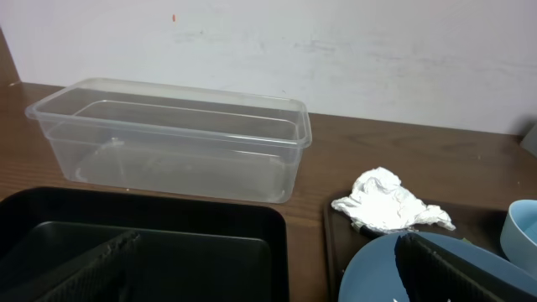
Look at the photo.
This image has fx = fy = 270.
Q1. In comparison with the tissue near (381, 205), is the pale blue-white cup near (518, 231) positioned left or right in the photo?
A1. right

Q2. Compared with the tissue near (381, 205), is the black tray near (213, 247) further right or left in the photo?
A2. left

